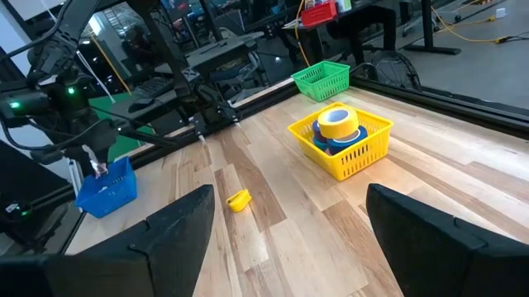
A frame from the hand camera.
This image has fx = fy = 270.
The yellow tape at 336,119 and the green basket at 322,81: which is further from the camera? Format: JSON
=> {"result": "green basket"}
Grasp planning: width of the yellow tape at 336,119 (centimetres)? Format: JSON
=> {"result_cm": 6}
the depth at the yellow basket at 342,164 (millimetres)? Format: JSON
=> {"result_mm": 383}
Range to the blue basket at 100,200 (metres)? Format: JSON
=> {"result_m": 0.57}
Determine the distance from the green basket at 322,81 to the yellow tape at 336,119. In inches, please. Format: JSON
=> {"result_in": 10}
